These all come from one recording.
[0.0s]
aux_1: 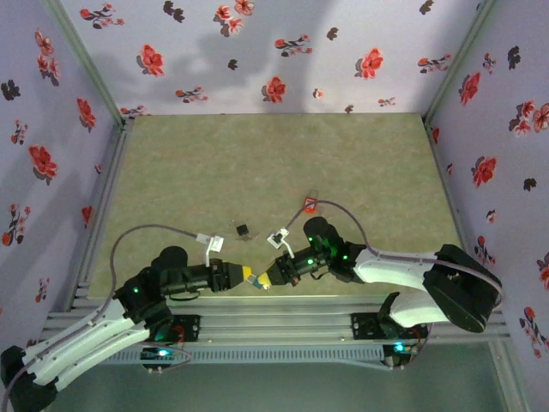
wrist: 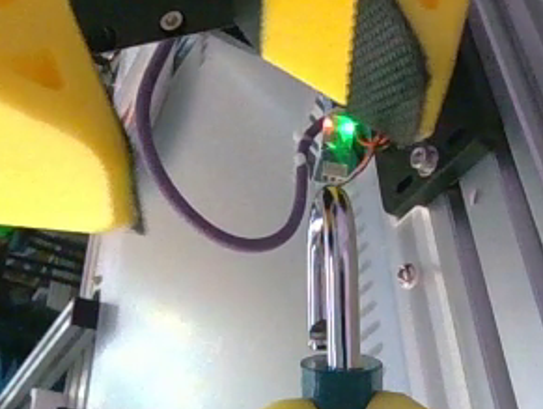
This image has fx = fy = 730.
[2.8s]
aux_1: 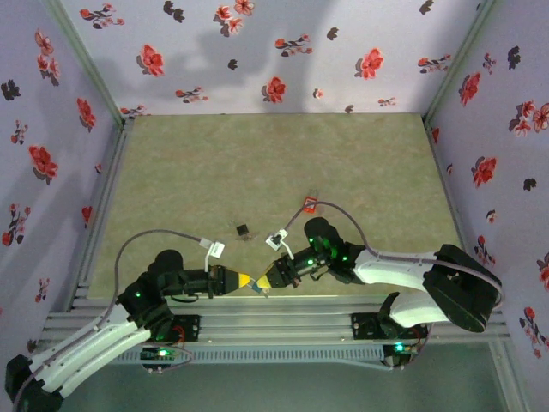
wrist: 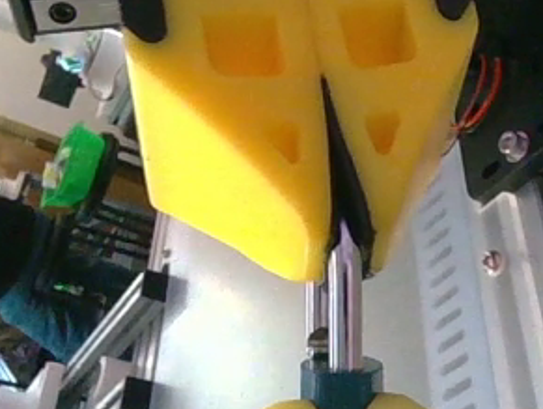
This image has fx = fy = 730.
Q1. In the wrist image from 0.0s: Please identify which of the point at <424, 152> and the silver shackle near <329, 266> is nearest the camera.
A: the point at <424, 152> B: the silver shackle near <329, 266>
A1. B

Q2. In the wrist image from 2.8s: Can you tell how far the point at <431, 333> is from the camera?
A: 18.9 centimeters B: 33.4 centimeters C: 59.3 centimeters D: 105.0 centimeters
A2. B

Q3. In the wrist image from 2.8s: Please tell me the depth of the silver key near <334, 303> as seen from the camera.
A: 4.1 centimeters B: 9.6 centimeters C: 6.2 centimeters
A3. B

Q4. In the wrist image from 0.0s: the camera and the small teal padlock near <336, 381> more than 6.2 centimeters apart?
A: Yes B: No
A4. A

